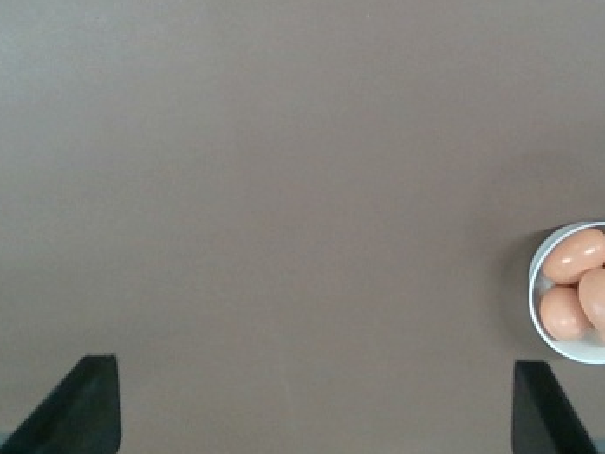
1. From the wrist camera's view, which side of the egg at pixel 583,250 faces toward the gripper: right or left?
left
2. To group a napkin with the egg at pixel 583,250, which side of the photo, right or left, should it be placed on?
right
